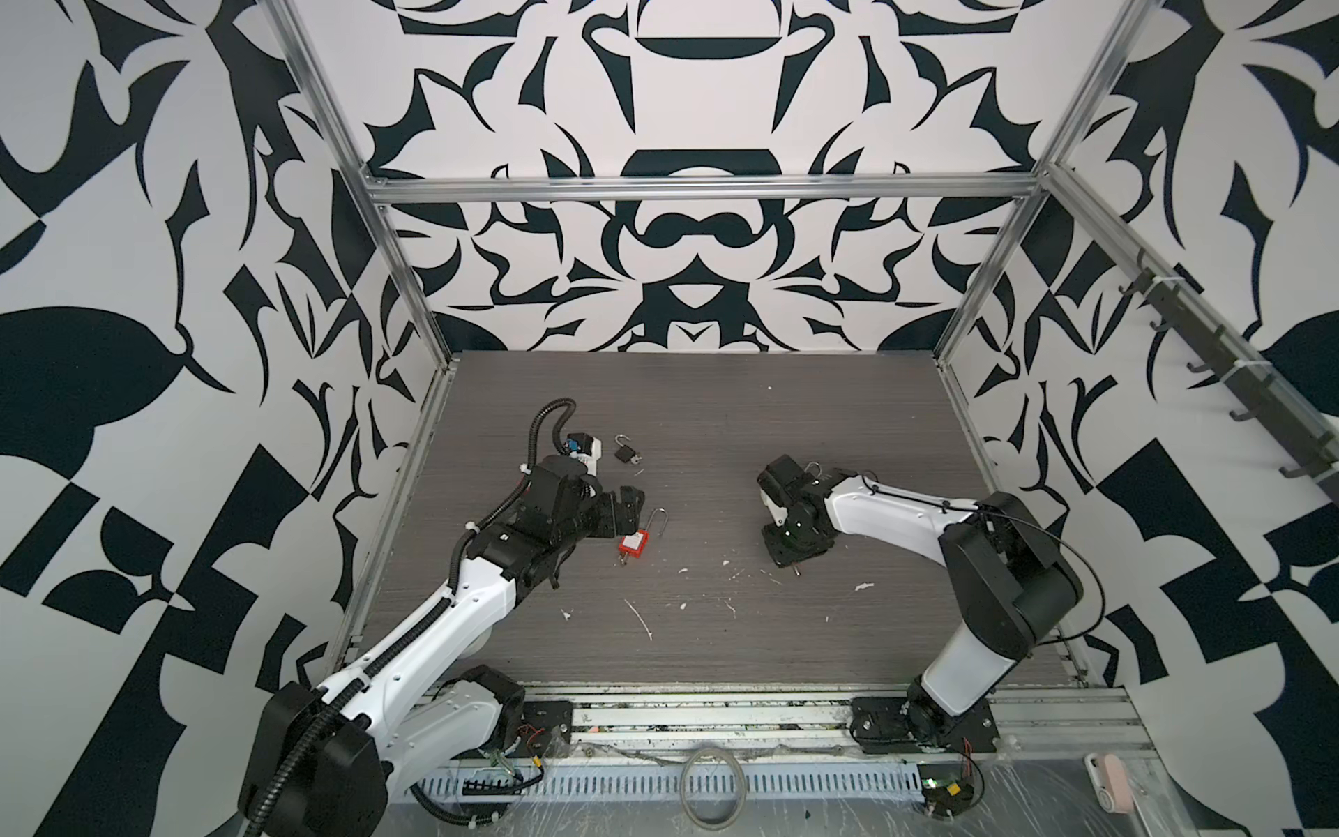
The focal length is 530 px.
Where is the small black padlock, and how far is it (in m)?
(625, 453), 1.066 m
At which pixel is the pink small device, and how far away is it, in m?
(1107, 774), 0.689 m
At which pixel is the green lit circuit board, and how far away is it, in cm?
(946, 787), 71.5 cm
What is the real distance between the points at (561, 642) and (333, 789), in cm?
48.0
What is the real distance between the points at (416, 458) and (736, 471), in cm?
66.4
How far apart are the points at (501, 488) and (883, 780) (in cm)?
64.6
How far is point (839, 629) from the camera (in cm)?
85.3
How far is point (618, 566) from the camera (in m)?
0.914
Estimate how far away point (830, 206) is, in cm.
101.0
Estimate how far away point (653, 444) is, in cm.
108.7
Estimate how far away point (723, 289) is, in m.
1.162
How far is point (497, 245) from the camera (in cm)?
107.5
